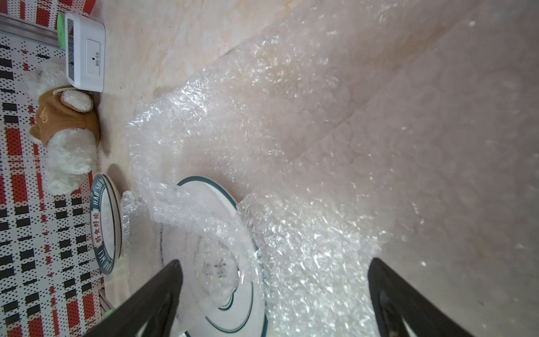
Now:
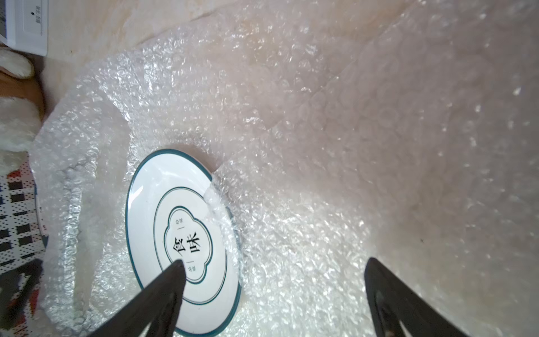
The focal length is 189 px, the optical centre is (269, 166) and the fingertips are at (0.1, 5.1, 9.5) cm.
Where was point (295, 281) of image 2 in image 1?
[326, 324]
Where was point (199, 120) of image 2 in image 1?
[226, 150]
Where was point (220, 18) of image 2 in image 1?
[239, 55]
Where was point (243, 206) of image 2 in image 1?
[268, 239]
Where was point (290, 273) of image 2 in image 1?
[320, 314]
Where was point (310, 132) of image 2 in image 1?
[335, 165]
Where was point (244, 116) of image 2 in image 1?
[266, 149]
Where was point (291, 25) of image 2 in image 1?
[310, 57]
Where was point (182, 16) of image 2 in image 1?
[211, 53]
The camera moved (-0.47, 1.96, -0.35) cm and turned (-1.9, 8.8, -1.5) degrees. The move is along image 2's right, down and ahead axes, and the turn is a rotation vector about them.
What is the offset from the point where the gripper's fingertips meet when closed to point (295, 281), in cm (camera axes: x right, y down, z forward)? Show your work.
In image 1: (326, 324)
Lens distortion: small, but non-square pixels can throw off triangulation
Depth by eye ≈ 15.3 cm
Right of the camera ≈ 2.1 cm
Down from the camera ≈ 8.7 cm
From the fingertips = (right, down, depth) − fingertips = (2.1, 8.7, 15.3) − (0.1, 5.1, 9.5) = (2.0, 3.6, 5.8) cm
Between the fingers? no
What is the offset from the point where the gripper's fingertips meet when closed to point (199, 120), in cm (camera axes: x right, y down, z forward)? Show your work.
In image 1: (226, 150)
Lens distortion: small, but non-square pixels can throw off triangulation
Depth by eye ≈ 18.3 cm
Right of the camera ≈ -6.8 cm
Down from the camera ≈ -4.2 cm
From the fingertips = (right, down, depth) − fingertips = (-6.8, -4.2, 18.3) − (0.1, 5.1, 9.5) = (-6.9, -9.3, 8.8) cm
Between the fingers? no
